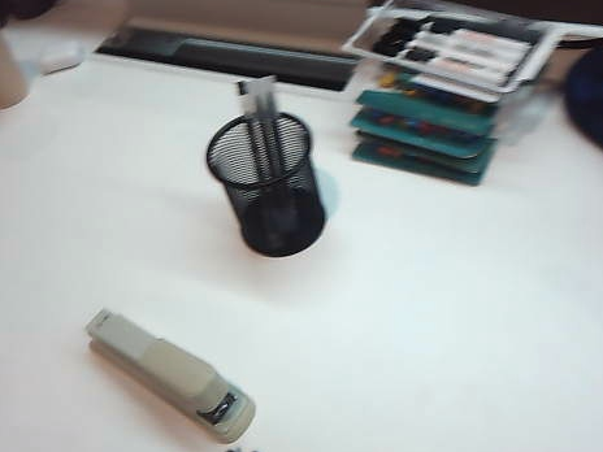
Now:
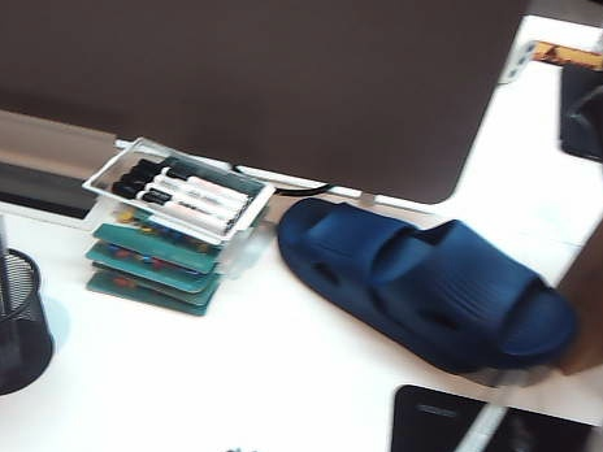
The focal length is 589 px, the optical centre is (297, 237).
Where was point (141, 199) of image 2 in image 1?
[404, 57]
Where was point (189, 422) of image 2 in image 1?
[468, 294]
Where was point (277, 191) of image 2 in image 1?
[561, 42]
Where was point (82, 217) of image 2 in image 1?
[342, 89]
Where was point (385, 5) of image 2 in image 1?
out of view
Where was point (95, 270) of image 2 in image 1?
[359, 140]
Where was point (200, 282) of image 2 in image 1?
[474, 146]
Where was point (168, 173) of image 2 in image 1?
[431, 28]
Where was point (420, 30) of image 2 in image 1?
out of view
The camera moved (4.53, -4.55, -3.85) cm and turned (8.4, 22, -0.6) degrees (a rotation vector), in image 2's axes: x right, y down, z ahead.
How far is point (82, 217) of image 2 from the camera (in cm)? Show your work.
Match in image 1: (342, 89)
Lens distortion: small
Corrected for the turn = (342, 89) rotated by (-8.4, -22, 0.6) degrees = (112, 174)
Disparity in y = 174 − 217 = -43 px
Pixels from centre = 174 − 237 = -63 px
Depth = (focal length × move down − pixels from centre × move ahead) ÷ disparity = (589 × (-4.55) − (-63) × (-3.85)) ÷ (-43) = (-2679.95 − 242.55) ÷ (-43) = -2922.5 ÷ (-43) = 68.0 cm
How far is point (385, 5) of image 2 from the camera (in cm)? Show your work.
Match in image 1: out of view, so can't triangulate
Estimated depth ≈ 58.0 cm
